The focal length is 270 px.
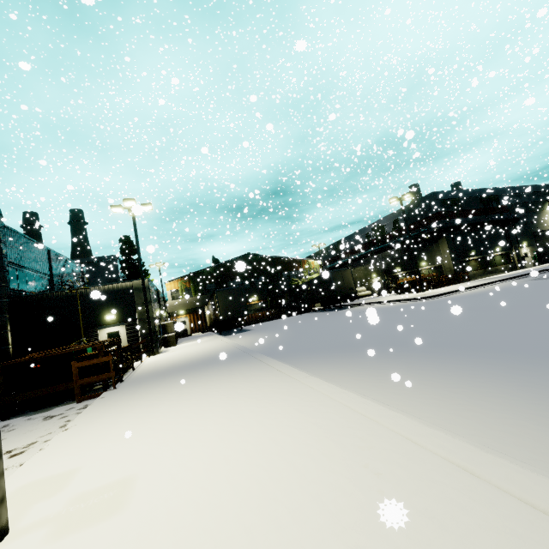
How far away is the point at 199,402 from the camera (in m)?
5.96

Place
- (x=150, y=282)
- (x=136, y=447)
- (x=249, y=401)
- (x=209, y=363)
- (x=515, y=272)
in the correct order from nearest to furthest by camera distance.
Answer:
(x=136, y=447) → (x=249, y=401) → (x=209, y=363) → (x=150, y=282) → (x=515, y=272)

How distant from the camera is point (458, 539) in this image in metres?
1.87

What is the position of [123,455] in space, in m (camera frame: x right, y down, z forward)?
(-2.28, 2.72, 4.14)

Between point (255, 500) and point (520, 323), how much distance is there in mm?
9719

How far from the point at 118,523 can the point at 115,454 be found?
1854 millimetres

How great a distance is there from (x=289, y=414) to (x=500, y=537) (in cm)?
291

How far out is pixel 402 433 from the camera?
3205 mm

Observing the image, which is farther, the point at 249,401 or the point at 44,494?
the point at 249,401

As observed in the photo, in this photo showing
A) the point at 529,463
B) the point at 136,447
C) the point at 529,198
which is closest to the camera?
the point at 529,463

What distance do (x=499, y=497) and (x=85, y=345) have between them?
11.2 meters

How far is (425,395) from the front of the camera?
4773mm

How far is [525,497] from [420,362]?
4.86m

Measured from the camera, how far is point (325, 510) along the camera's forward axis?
232 centimetres

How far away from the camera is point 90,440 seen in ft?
16.4

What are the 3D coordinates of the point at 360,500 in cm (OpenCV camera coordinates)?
(74, 194, 235)

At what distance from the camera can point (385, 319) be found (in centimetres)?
1519

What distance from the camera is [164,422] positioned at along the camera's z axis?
517cm

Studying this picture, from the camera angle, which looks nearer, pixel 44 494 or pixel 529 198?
pixel 44 494

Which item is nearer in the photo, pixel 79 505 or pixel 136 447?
pixel 79 505

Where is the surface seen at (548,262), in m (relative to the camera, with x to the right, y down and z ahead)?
(37.25, -1.57, 37.31)

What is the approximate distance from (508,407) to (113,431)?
656cm

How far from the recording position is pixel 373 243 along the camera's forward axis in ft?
140
